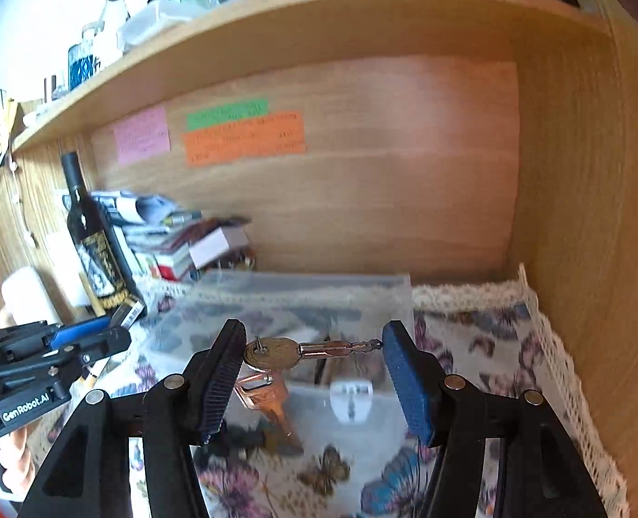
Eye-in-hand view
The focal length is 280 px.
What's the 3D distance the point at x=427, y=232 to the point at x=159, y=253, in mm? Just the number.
405
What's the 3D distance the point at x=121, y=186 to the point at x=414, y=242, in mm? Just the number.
566
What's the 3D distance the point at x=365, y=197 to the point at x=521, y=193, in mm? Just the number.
235
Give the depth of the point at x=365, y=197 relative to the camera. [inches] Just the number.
15.7
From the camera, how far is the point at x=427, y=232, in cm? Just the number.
40.3
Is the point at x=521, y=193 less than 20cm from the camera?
nope
